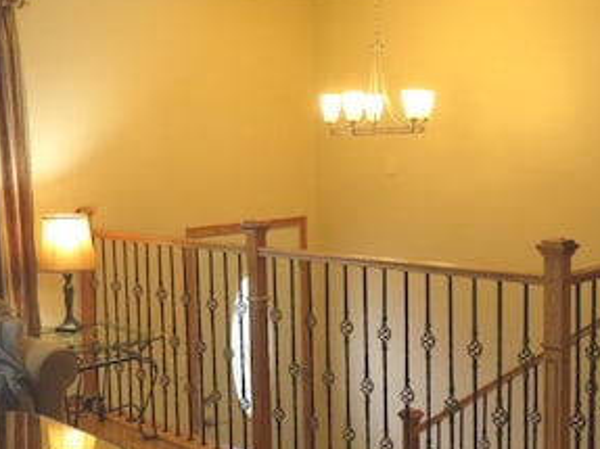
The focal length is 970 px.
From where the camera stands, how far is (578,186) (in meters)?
5.19

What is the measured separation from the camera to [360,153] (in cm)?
620

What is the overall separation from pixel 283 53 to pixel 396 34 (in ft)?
2.54

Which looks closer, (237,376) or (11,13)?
(11,13)

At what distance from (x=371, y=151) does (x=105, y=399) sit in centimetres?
227

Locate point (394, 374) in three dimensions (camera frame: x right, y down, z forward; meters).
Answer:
(0.58, 0.94, 6.13)

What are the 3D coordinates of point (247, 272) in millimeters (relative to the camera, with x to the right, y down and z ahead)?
(-229, 209, 4193)

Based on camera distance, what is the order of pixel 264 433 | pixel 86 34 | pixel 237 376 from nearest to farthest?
1. pixel 264 433
2. pixel 86 34
3. pixel 237 376

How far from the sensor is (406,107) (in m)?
5.04

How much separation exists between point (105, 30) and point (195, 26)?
65 cm

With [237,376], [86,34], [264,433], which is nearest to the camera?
[264,433]

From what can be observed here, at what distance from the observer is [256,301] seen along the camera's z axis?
419cm

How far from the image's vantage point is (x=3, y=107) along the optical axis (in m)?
4.73

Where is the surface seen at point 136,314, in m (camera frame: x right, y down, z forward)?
(-0.90, 0.50, 5.27)

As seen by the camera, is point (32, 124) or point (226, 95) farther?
point (226, 95)

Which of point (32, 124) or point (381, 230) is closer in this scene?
point (32, 124)

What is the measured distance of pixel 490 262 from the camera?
5.62 metres

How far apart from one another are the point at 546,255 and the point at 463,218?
102 inches

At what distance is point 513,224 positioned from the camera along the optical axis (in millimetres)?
5478

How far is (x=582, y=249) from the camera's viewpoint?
5.19 meters

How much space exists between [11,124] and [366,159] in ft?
7.68

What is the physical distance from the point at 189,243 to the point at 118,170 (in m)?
1.13

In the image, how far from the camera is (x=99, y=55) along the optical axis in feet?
17.3
